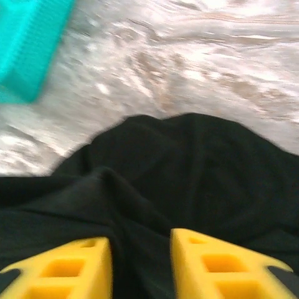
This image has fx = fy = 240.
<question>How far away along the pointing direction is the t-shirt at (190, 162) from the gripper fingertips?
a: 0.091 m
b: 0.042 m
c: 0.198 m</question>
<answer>c</answer>
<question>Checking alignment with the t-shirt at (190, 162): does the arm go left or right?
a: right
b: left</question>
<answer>a</answer>
